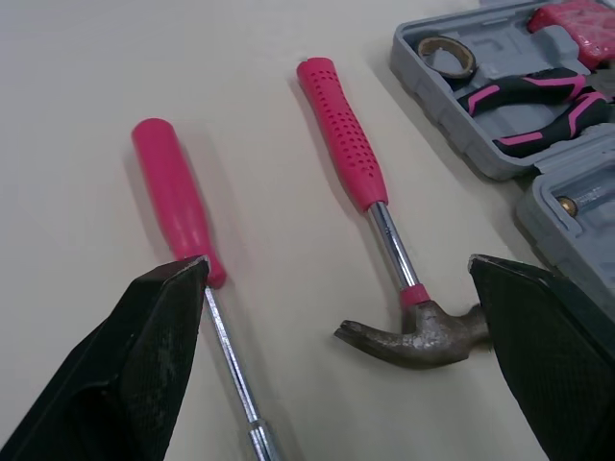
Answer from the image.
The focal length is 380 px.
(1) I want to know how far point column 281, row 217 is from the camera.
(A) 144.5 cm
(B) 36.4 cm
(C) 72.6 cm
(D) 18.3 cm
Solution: D
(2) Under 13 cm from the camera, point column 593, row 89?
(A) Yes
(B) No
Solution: B
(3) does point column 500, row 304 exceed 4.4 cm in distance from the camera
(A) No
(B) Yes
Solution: B
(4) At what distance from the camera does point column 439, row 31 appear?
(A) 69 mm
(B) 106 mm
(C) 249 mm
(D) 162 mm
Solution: C
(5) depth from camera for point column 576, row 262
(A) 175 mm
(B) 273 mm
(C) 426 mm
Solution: A
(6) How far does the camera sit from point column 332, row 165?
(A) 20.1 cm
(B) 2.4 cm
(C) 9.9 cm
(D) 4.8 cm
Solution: A
